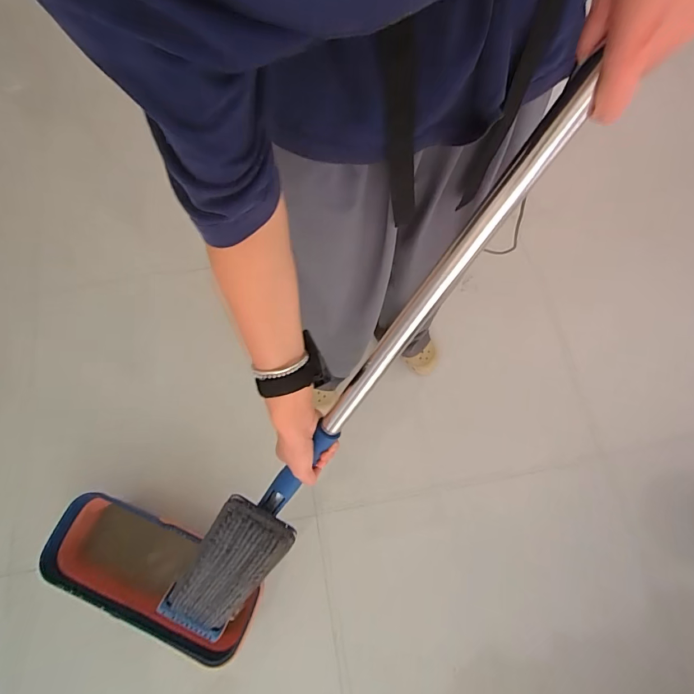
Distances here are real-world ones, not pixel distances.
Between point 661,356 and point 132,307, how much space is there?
234.9 cm

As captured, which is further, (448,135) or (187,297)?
(187,297)

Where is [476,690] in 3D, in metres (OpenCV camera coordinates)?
(0.330, 0.874, 1.010)

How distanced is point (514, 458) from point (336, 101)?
1149 mm

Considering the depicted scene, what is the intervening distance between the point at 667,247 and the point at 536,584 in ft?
5.480

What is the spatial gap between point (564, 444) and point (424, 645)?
708 mm

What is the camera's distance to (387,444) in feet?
3.867

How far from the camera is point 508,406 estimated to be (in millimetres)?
1267

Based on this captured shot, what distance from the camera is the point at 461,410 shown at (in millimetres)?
1232

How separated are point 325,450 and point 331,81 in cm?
39.2

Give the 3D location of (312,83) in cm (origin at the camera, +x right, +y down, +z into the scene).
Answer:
(-3.3, -25.5, 38.4)

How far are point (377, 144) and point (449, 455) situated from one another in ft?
3.253

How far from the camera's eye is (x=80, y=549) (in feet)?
3.157

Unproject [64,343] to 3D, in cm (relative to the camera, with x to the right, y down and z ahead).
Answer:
(-100.1, -1.3, 140.7)

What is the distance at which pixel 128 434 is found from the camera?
146.6 centimetres

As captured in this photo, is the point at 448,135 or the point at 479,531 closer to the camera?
the point at 448,135

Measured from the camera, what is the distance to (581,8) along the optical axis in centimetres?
38.7

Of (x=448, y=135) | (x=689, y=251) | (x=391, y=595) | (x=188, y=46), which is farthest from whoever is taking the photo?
(x=689, y=251)

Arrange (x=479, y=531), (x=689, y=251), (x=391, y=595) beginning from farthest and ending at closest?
(x=689, y=251)
(x=479, y=531)
(x=391, y=595)

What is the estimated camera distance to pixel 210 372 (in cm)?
181.3

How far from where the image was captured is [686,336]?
5.790 feet

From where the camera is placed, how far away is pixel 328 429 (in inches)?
18.25

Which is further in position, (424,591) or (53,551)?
(424,591)
